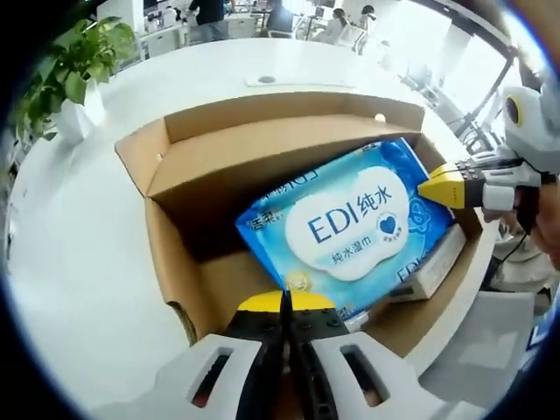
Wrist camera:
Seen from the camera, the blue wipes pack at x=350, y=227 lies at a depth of 5.0 inches.
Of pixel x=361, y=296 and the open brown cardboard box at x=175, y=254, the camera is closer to the open brown cardboard box at x=175, y=254.
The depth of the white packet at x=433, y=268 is 4.8 inches.
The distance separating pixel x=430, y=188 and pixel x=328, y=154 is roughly 3.8 inches.
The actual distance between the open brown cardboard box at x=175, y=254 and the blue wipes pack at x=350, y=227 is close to 4.8 inches.
